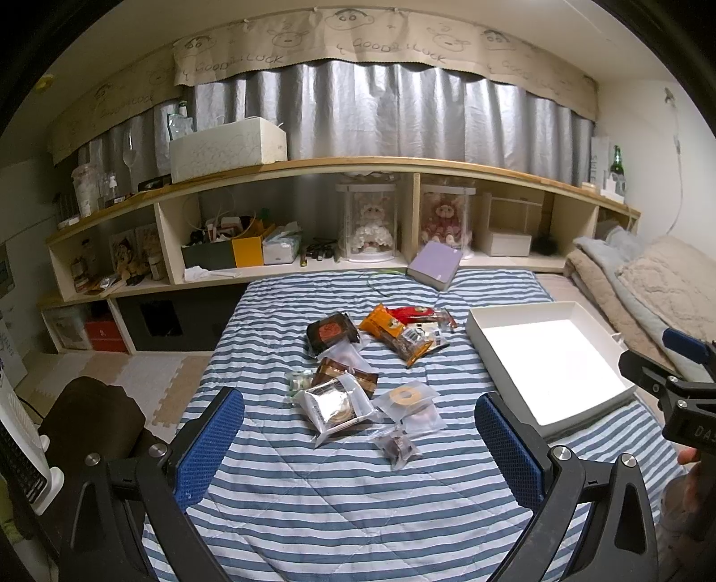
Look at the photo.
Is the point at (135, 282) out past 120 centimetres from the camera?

no

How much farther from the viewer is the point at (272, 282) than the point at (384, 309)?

14.1 centimetres

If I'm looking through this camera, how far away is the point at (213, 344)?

83.3 centimetres

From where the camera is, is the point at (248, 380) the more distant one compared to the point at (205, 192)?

no

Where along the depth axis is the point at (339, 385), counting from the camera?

37.4 centimetres

